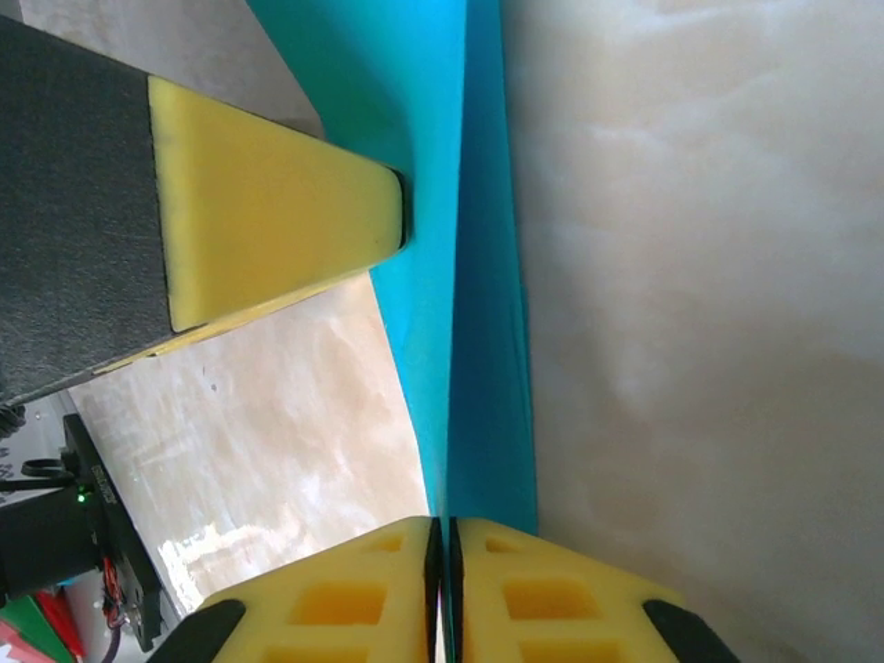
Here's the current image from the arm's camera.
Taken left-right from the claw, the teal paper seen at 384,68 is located 0.4 in to the left.
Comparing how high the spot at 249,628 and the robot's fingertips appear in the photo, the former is lower.
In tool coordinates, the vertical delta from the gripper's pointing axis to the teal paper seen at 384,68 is 2.9 in up.
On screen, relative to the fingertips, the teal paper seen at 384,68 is higher.
